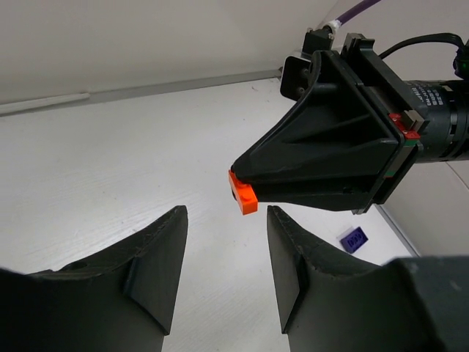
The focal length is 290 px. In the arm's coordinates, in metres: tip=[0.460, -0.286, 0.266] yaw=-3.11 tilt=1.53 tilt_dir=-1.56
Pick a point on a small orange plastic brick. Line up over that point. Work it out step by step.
Small orange plastic brick: at (245, 194)
Spot straight below the gripper: (225, 211)
Offset right in the picture ≈ 0.003 m
Offset up in the picture ≈ 0.003 m
Picture right, in the arm's axes = (cos(yaw), sin(yaw)) = (cos(-3.11), sin(-3.11)) = (-1.000, -0.032)
Picture up, in the arm's axes = (-sin(yaw), cos(yaw)) = (0.032, -1.000)
Move = offset right * picture right + offset up * picture up = 0.003 * (-1.000, -0.032) + 0.003 * (0.032, -1.000) = (-0.003, -0.003) m
New position = tip + move = (0.460, -0.286) + (-0.003, -0.003) = (0.457, -0.289) m
Distance to move = sqrt((-0.003)^2 + (-0.003)^2) = 0.004 m
Lined up before moving (within 0.02 m)? 0.004 < 0.02, so yes
